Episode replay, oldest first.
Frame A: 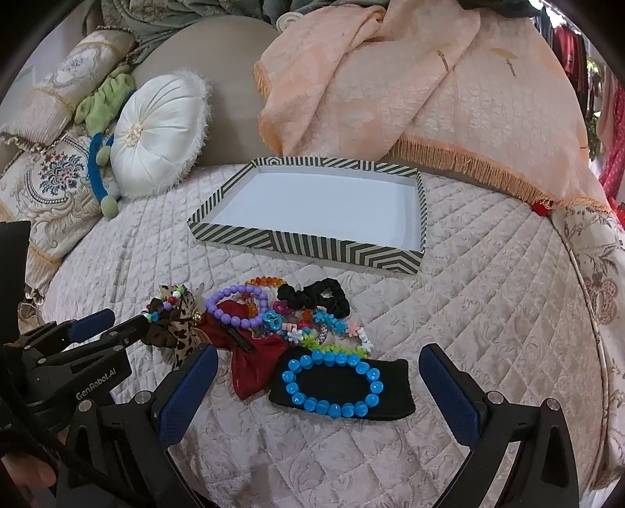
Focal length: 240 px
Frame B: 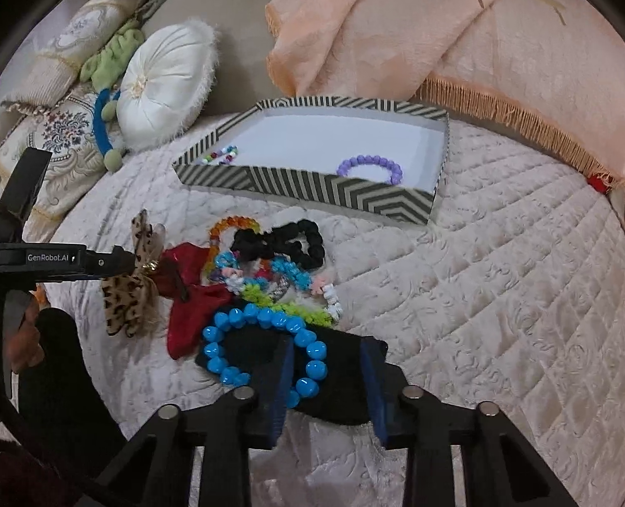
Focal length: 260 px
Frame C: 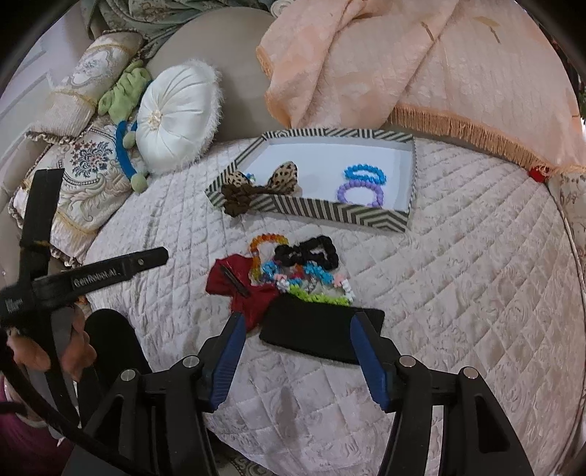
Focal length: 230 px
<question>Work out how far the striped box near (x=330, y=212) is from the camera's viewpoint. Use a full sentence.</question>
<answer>The photo places the striped box near (x=330, y=212) at a depth of 0.282 m.</answer>
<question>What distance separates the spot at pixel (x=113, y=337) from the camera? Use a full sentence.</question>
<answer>Looking through the camera, the spot at pixel (x=113, y=337) is about 0.252 m away.</answer>
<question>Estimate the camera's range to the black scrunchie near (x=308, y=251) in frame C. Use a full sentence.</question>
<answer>The black scrunchie near (x=308, y=251) in frame C is at a depth of 0.247 m.</answer>
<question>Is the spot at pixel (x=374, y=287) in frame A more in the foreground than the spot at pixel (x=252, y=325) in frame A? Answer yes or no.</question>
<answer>No</answer>
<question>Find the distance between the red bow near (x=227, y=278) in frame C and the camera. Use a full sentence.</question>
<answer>The estimated depth of the red bow near (x=227, y=278) in frame C from the camera is 0.243 m.</answer>
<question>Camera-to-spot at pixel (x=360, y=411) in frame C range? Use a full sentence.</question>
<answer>The distance from the camera to the spot at pixel (x=360, y=411) in frame C is 0.154 m.</answer>
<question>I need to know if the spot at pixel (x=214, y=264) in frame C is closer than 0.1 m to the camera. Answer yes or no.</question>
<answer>No</answer>
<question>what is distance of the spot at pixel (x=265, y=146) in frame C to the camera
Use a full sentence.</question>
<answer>The spot at pixel (x=265, y=146) in frame C is at a depth of 0.480 m.</answer>
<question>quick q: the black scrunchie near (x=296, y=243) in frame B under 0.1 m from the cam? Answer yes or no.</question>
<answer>No</answer>
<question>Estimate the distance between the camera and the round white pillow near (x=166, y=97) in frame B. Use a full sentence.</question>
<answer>The z-distance from the camera to the round white pillow near (x=166, y=97) in frame B is 0.436 m.</answer>
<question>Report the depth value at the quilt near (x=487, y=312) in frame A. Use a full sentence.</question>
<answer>The distance from the camera to the quilt near (x=487, y=312) in frame A is 0.218 m.</answer>
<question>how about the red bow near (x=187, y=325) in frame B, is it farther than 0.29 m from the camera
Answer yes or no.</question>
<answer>No</answer>
